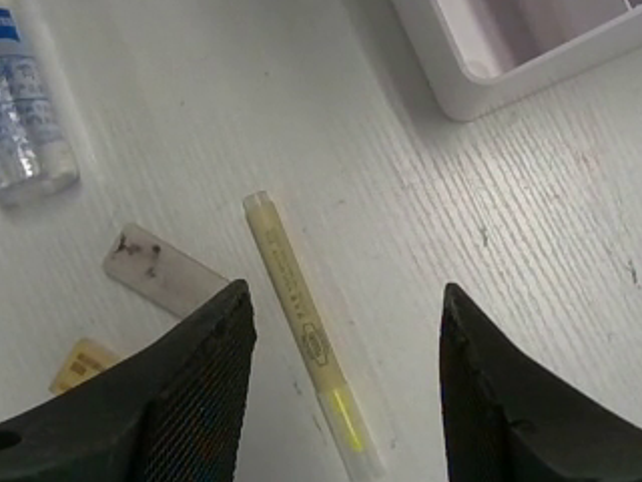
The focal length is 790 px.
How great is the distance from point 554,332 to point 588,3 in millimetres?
131

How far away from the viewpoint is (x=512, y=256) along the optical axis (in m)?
0.31

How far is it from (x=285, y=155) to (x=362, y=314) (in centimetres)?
7.0

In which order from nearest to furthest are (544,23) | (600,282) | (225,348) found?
(225,348) → (544,23) → (600,282)

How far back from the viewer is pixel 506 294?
12.12 inches

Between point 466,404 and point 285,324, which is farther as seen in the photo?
point 285,324

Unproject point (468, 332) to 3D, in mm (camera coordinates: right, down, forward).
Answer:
(22, 14, 117)

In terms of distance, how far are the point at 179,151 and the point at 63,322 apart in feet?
0.27

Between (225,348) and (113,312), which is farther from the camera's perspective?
(113,312)

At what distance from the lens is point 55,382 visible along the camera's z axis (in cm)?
30.7

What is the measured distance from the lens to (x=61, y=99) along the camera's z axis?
0.32 meters

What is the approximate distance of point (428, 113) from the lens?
1.025ft

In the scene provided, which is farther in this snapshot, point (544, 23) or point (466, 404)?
point (544, 23)

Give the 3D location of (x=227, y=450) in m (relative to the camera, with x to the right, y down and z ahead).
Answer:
(-0.015, 0.034, 0.129)

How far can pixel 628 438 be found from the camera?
78 mm

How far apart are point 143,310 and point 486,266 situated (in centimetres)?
13.6

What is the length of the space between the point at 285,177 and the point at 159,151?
5.2cm

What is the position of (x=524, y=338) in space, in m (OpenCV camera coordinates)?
(0.080, 0.038, 0.307)

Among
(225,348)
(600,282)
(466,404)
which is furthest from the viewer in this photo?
(600,282)

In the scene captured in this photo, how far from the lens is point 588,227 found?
0.31m

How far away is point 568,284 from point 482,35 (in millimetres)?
105

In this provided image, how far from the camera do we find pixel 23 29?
311mm

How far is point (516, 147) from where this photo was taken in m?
0.31
